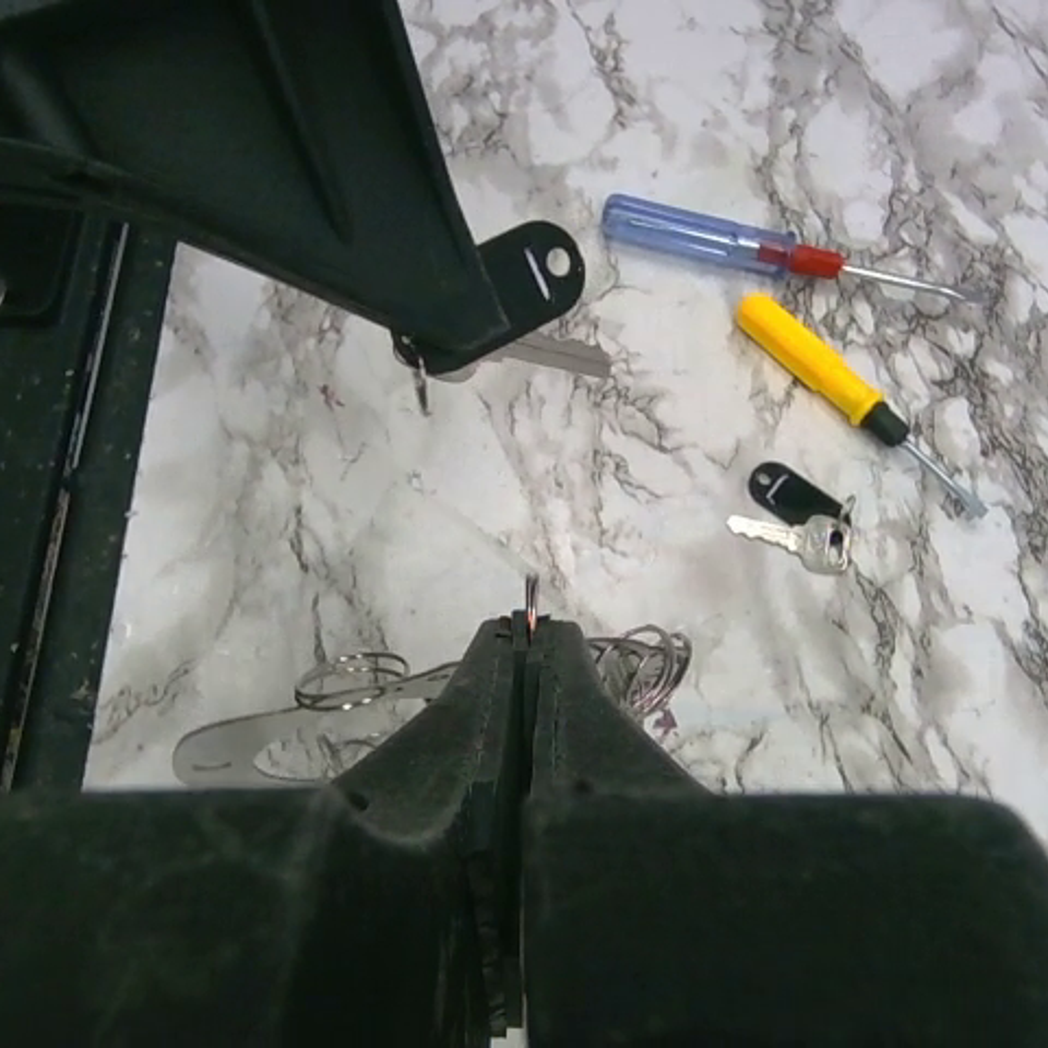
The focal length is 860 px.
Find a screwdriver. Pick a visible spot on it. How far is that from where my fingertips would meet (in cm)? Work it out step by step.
Where the fingertips would meet: at (540, 642), depth ≈ 14.9 cm
Screwdriver: at (773, 328), depth ≈ 40.2 cm
Ahead = object depth - fingertip depth = 40.2 - 14.9 = 25.3 cm
Right of the fingertips ≈ 10.0 cm
Down from the fingertips ≈ -11.4 cm
Distance = √(ahead² + right² + down²) = √(25.3² + 10.0² + (-11.4)²) = 29.5 cm
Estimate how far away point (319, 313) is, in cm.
39.5
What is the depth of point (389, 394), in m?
0.380
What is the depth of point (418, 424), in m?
0.374
